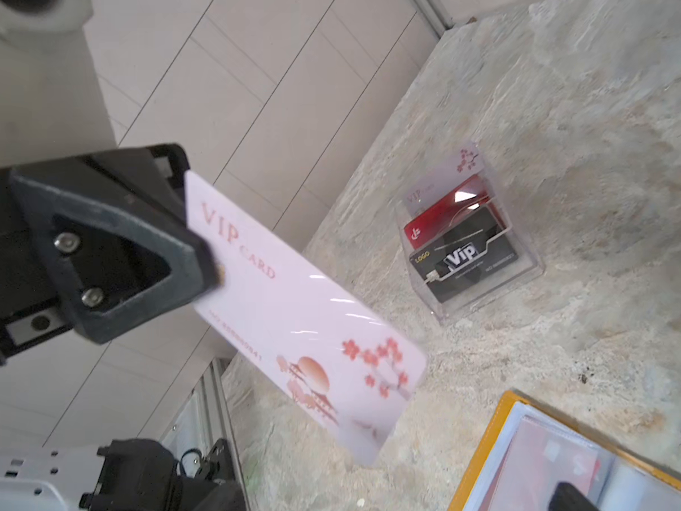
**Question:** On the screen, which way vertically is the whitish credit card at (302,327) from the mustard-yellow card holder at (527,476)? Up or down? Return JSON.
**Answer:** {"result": "up"}

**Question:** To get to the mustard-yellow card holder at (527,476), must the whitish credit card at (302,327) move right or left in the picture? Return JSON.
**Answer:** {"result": "right"}

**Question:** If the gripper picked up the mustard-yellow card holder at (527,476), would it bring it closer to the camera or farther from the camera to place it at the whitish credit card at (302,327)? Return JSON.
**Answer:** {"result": "closer"}

